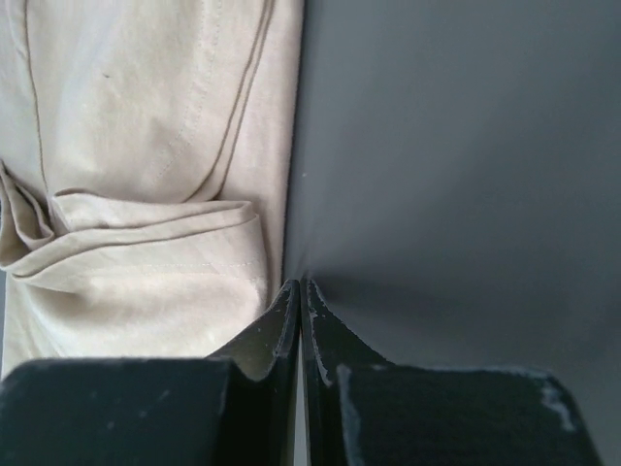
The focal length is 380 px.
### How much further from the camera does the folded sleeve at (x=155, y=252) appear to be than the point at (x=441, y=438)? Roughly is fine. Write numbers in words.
fourteen centimetres

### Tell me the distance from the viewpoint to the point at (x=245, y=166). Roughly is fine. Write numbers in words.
fifteen centimetres

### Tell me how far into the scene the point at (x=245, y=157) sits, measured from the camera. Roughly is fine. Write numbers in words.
fifteen centimetres

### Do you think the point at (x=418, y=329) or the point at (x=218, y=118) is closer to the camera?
the point at (x=418, y=329)

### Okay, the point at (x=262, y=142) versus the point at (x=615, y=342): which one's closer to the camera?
the point at (x=615, y=342)

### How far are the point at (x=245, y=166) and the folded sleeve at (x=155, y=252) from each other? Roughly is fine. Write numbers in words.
six centimetres

